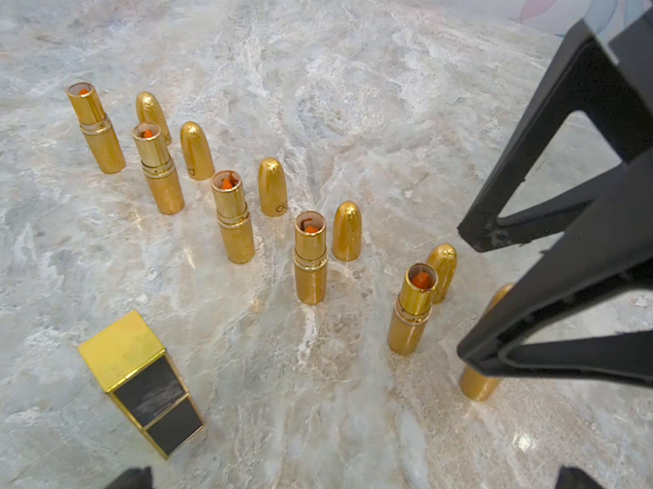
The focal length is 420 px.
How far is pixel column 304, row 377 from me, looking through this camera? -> About 0.23 m.
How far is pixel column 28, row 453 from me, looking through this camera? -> About 0.21 m.
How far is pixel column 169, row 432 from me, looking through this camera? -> About 0.19 m.
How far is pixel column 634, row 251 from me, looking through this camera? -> About 0.08 m.
